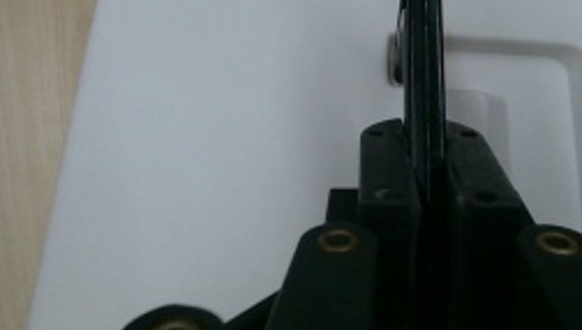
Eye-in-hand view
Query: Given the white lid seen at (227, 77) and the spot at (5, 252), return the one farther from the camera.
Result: the spot at (5, 252)
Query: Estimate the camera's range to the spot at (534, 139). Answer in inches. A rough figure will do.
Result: 5 in
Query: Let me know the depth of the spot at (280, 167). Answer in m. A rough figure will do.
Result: 0.11 m
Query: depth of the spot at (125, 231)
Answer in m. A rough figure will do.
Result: 0.11 m
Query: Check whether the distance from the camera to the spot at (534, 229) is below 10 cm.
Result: yes
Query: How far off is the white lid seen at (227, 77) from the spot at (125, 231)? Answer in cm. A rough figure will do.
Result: 4 cm
